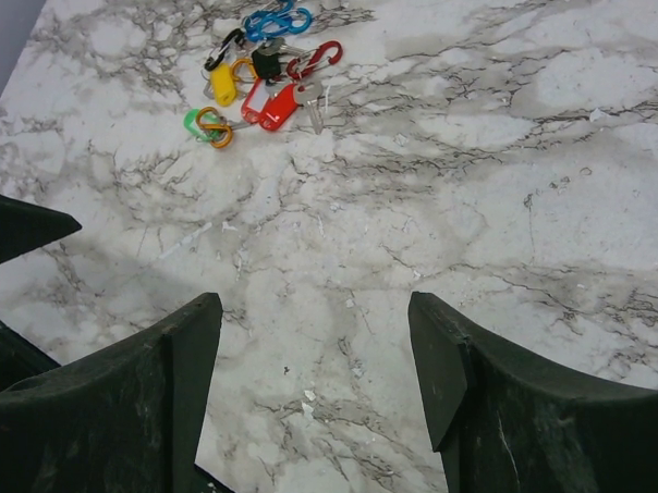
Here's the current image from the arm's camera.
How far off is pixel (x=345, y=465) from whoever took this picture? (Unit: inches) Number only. 10.5
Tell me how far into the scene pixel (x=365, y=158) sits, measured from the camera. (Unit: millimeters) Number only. 319
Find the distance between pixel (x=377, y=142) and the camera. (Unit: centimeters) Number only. 31.8
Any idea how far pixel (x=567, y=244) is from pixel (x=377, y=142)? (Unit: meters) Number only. 0.147
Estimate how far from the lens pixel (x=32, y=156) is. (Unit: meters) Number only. 0.527
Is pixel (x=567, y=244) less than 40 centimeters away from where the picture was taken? yep
